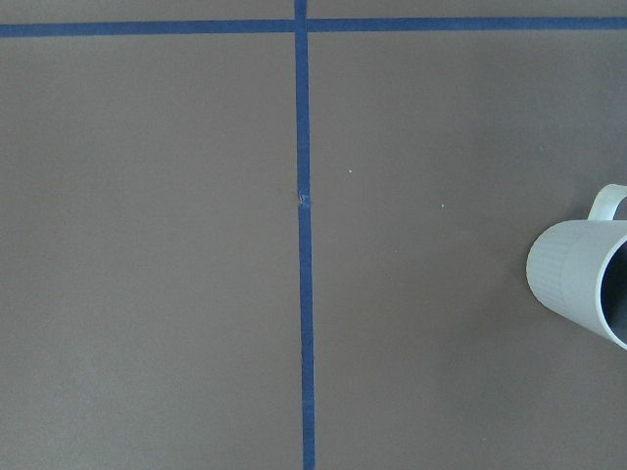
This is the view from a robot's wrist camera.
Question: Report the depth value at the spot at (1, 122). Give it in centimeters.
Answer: The camera is 35.0 centimeters from the spot at (1, 122).

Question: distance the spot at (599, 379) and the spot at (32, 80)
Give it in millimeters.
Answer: About 510 millimeters apart.

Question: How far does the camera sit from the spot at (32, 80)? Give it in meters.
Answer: Approximately 0.348 meters.

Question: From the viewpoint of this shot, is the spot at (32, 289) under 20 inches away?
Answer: Yes

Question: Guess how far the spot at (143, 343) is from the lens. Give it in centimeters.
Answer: I'd say 36.5 centimeters.

